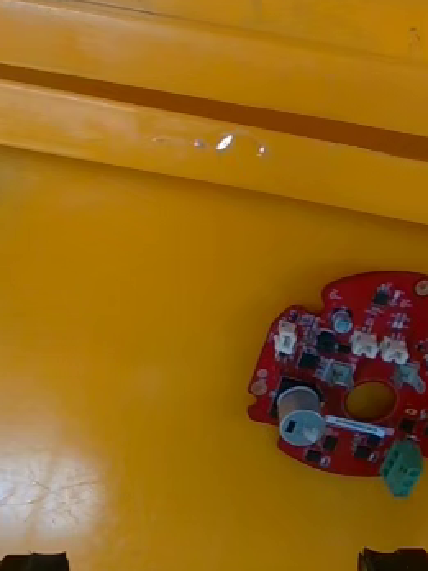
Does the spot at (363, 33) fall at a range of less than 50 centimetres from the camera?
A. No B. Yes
B.
